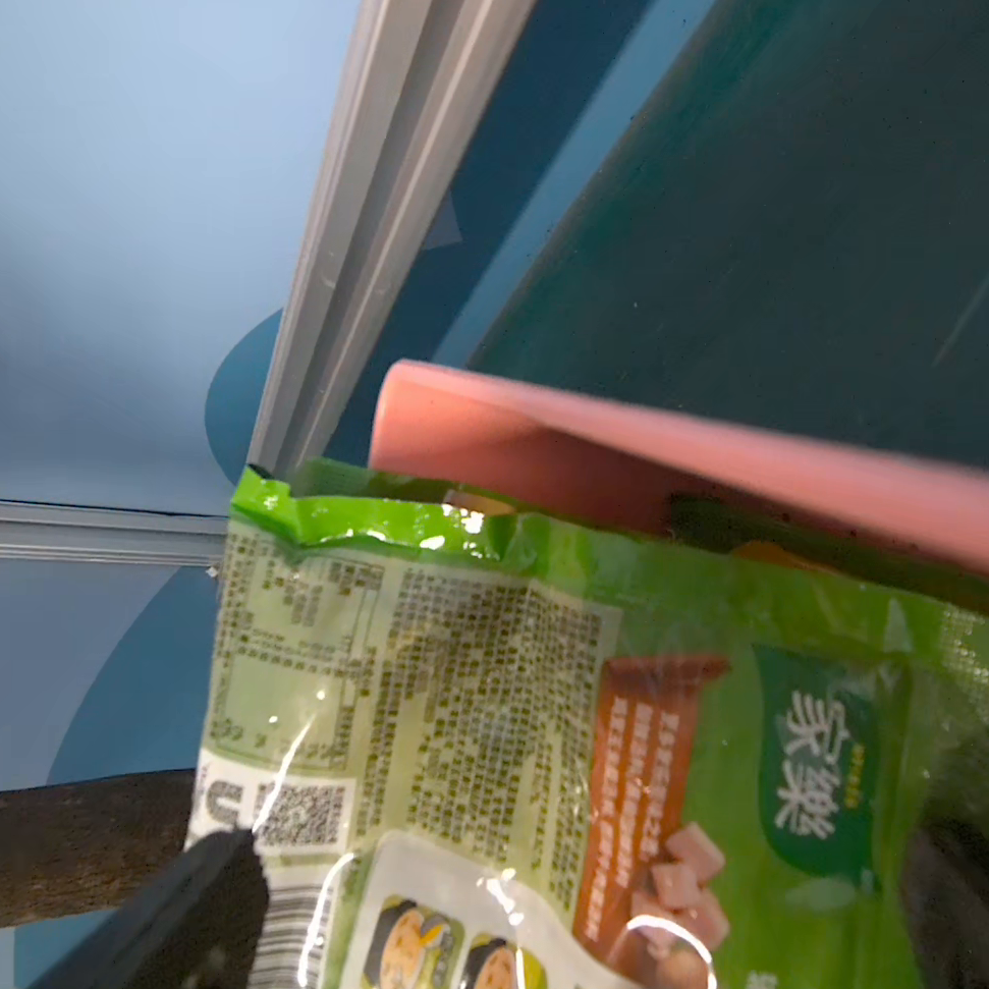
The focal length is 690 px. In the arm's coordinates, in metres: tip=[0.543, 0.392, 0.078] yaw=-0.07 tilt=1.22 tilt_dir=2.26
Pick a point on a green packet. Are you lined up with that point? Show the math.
Green packet: pixel (528, 956)
Where the gripper would land if lowered vertically: (618, 897)
Gap right in the image ≈ -0.017 m
Gap up in the image ≈ -0.011 m
Image right, in the arm's axes = (cos(yaw), sin(yaw)) = (cos(-0.07), sin(-0.07)) = (0.998, -0.070)
Image up, in the arm's axes = (-sin(yaw), cos(yaw)) = (0.070, 0.998)
Move = gap right * image right + gap up * image up = -0.017 * (0.998, -0.070) + (-0.011) * (0.070, 0.998) = (-0.018, -0.010) m
Target = tip + move = (0.543, 0.392) + (-0.018, -0.010) = (0.525, 0.382) m
Distance to move = sqrt((-0.018)^2 + (-0.010)^2) = 0.021 m
Lined up (within 0.02 m)? 0.021 >= 0.02, so no
